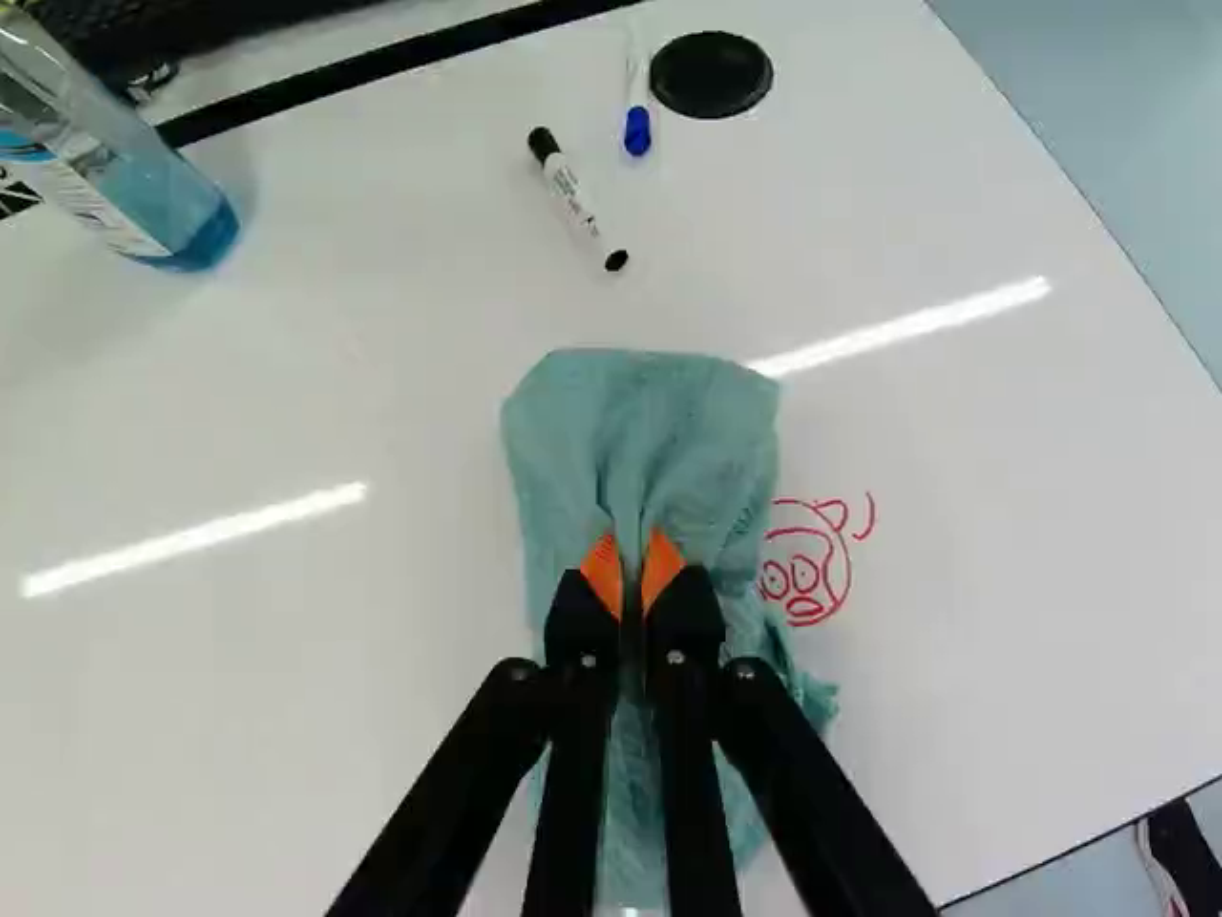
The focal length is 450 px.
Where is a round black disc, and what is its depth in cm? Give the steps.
Location: (711, 75)
Endpoints: (650, 75), (772, 75)
Size in pixels = 772 - 650 = 122 px
Actual size: about 8.9 cm
Distance from the camera = focal length * actual size / size in pixels = 450 * 8.9 / 122 = 32.8 cm
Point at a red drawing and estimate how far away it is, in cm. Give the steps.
Location: (804, 558)
Endpoints: (794, 626), (828, 500)
Size in pixels = sqrt((828 - 794)^2 + (626 - 500)^2) = 131 px
Actual size: about 6.8 cm
Distance from the camera = focal length * actual size / size in pixels = 450 * 6.8 / 131 = 23.4 cm
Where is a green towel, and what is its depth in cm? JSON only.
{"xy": [625, 440], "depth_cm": 16.1}
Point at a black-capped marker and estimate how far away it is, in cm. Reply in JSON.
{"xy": [558, 172], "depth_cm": 29.6}
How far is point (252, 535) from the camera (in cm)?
25.2
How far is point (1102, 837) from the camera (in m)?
0.199
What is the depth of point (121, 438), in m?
0.272
